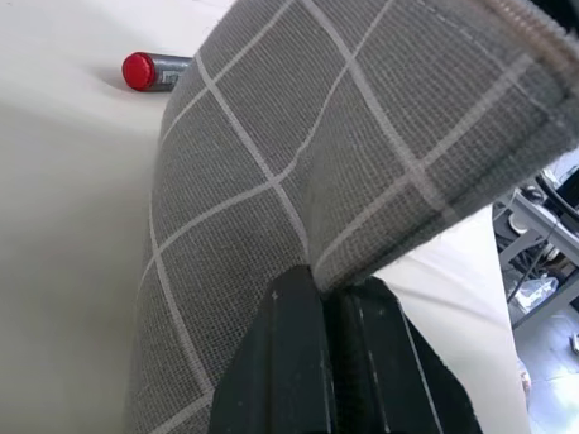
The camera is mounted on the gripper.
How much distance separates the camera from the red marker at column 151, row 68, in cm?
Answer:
Roughly 24.1 centimetres from the viewpoint.
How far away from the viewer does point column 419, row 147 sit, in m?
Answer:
0.075 metres or so.
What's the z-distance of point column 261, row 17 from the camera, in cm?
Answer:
15.0 centimetres or so.
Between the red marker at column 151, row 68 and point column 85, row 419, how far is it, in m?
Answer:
roughly 0.183 metres
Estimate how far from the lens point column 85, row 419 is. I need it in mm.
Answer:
Roughly 100 millimetres.
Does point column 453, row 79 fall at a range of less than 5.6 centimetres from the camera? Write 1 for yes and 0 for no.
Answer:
0
